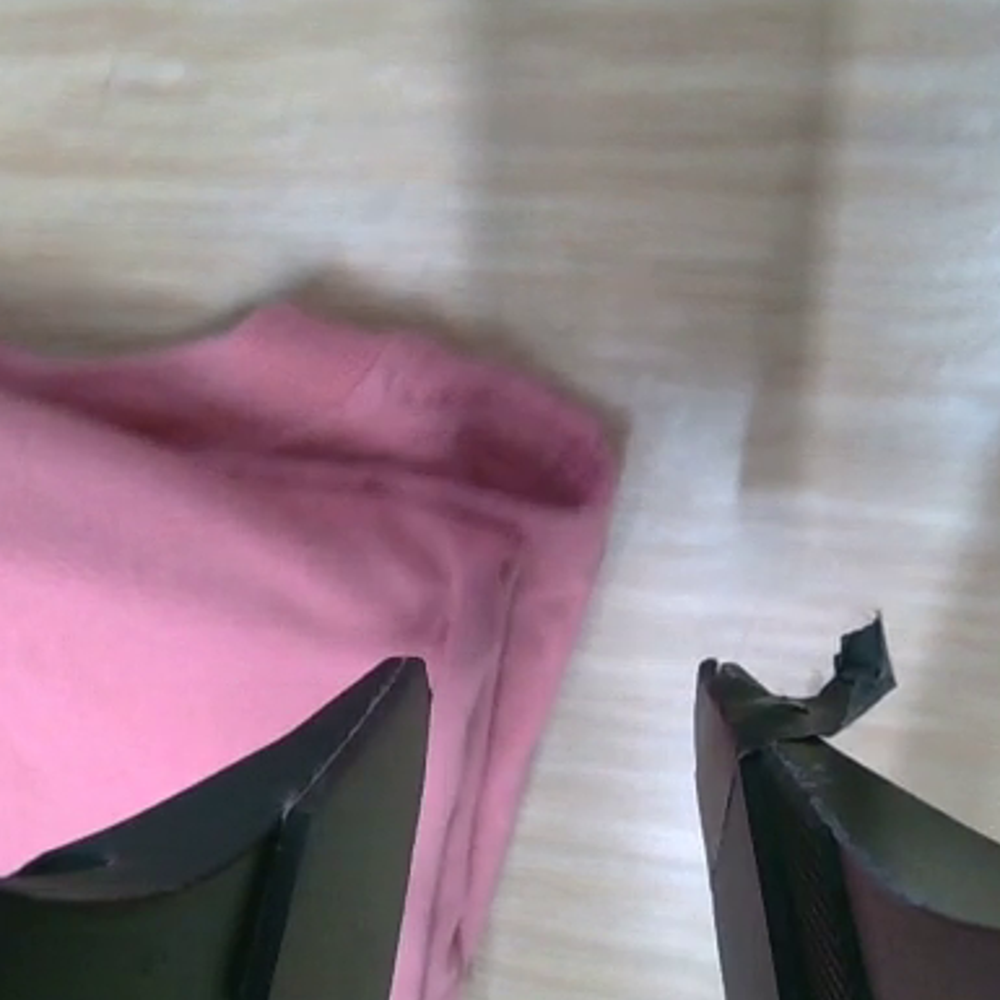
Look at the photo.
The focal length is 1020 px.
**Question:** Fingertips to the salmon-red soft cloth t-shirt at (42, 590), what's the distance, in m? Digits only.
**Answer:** 0.088

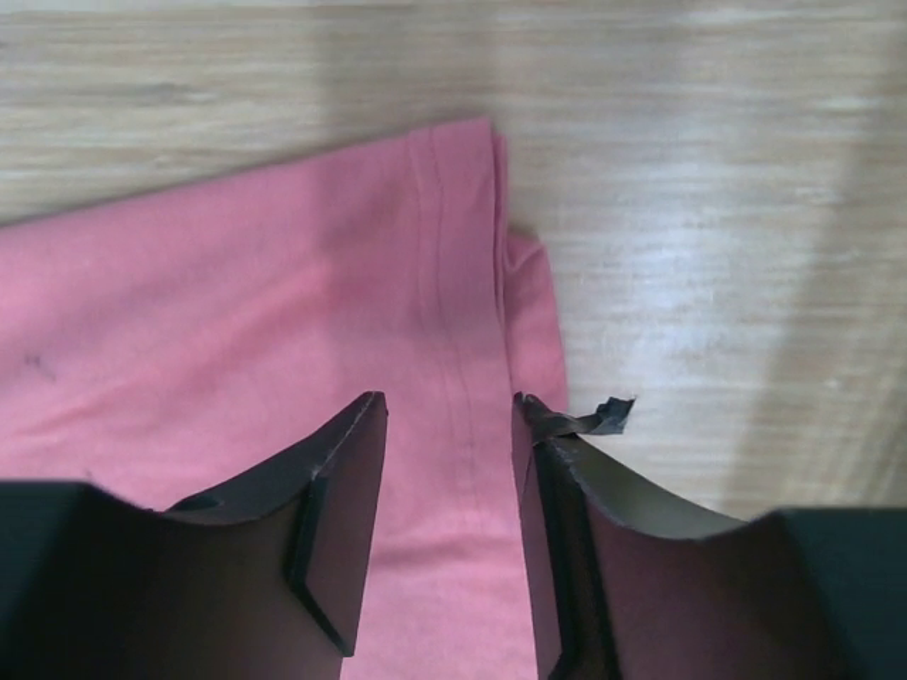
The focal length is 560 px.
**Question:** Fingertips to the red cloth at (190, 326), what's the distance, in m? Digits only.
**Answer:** 0.089

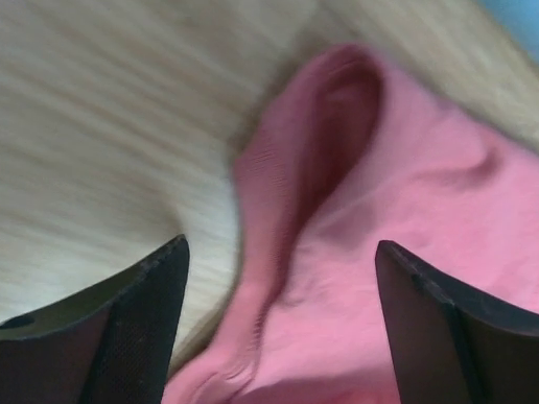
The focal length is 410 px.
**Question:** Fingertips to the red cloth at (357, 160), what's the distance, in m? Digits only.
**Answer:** 0.040

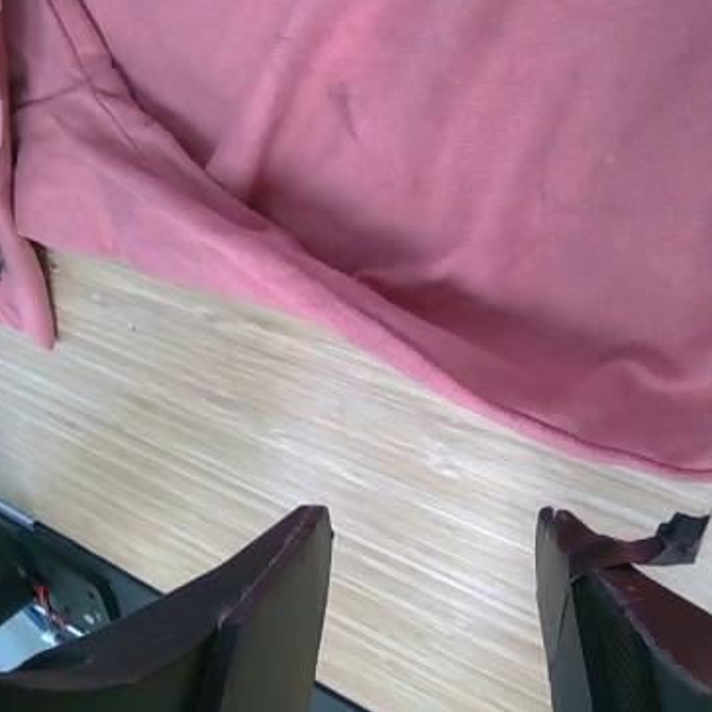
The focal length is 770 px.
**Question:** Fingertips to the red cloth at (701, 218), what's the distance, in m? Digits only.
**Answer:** 0.094

